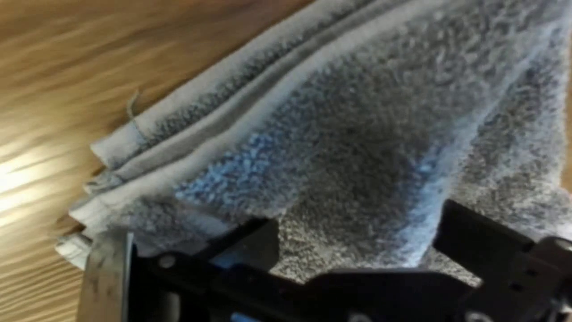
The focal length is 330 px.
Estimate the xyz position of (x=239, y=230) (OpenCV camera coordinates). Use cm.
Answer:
(-1.6, 2.4, 11.3)

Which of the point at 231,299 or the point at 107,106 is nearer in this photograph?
the point at 231,299

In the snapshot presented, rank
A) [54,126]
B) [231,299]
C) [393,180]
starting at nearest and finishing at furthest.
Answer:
[231,299] → [54,126] → [393,180]

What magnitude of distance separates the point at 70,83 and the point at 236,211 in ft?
0.240

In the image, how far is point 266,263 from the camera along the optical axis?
0.391 feet

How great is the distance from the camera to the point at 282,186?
5.48 inches

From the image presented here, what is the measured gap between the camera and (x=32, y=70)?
9.7 centimetres

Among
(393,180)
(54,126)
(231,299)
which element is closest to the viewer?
(231,299)

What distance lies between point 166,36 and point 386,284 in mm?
96

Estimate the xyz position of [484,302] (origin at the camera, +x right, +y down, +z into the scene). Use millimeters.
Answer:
(44, 32, 74)

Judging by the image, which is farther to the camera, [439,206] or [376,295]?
[439,206]

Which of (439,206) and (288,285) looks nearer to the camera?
(288,285)

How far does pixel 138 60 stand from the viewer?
0.101m

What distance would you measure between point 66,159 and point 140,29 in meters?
0.053

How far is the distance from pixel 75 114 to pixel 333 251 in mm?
115

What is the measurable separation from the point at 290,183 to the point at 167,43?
72 mm

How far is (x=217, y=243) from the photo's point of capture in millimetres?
105

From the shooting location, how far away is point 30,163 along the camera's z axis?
11.1 cm

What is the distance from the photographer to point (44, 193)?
0.119 m

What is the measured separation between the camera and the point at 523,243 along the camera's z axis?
0.109m

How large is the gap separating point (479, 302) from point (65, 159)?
0.426 feet

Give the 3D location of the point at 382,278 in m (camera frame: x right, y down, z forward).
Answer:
(0.027, 0.033, 0.092)

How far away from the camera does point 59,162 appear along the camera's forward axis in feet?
0.371
